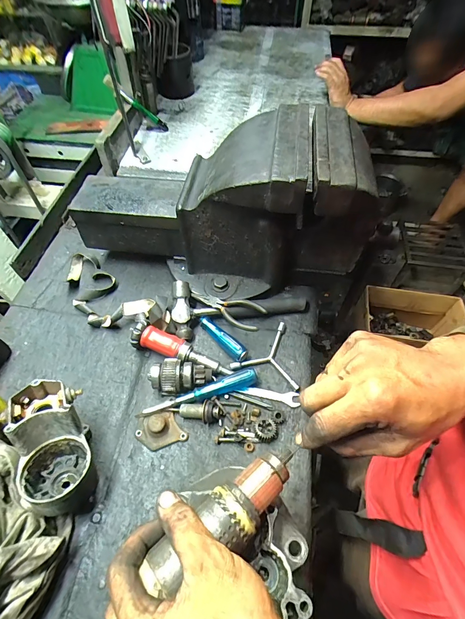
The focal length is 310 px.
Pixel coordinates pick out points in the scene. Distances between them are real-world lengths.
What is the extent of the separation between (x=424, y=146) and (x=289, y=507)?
106.52 inches

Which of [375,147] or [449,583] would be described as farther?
[375,147]

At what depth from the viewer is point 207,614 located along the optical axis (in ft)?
0.609

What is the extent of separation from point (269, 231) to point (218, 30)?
4.745 ft

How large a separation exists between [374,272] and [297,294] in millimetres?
1399

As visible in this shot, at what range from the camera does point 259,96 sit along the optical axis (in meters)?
1.060

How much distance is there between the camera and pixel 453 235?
1.707m

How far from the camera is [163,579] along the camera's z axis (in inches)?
8.51

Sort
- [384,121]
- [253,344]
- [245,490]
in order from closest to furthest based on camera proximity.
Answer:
[245,490]
[253,344]
[384,121]

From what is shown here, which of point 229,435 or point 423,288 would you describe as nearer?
point 229,435

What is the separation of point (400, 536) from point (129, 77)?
1088 mm

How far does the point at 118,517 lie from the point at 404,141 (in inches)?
108.88

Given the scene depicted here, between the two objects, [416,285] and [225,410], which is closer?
[225,410]

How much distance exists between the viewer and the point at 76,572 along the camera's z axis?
1.255 feet

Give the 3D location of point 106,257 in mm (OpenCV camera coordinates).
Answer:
(-276, -115, 676)

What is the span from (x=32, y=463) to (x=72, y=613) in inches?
6.98

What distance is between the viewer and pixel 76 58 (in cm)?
99.7

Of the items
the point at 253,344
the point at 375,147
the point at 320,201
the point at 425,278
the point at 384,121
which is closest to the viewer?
the point at 320,201

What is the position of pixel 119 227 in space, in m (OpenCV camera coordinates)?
(-0.207, -0.150, 0.564)

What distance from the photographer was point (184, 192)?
1.614 feet

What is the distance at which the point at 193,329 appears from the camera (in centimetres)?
57.8

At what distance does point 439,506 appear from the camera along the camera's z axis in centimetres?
29.9

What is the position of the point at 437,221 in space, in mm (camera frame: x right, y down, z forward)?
(1191, -513, 1801)
